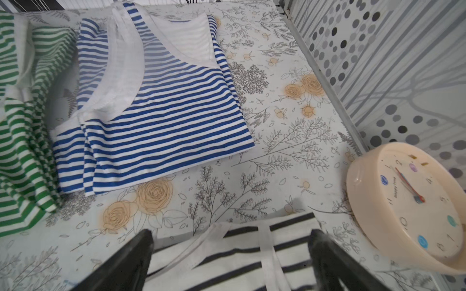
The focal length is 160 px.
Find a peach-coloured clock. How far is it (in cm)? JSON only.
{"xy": [406, 197], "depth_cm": 17.6}
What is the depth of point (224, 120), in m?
0.220
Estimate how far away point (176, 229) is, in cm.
17.3
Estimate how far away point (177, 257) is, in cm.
15.9
